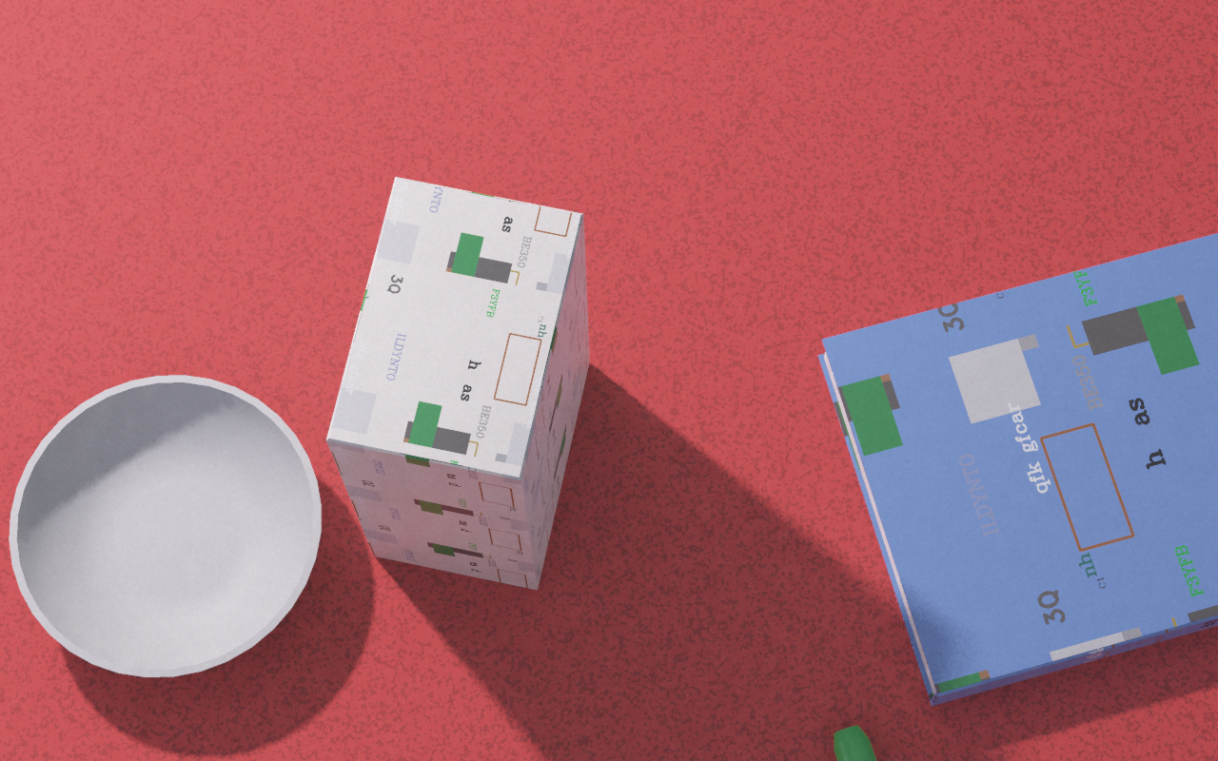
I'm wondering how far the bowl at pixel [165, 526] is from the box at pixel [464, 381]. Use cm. About 20.2 cm.
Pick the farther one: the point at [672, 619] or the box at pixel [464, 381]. The point at [672, 619].
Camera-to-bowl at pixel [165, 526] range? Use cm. About 94.2 cm.
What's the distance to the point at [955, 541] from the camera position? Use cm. About 92.1 cm.
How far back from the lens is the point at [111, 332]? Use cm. About 97.2 cm.
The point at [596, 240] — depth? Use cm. About 98.4 cm.
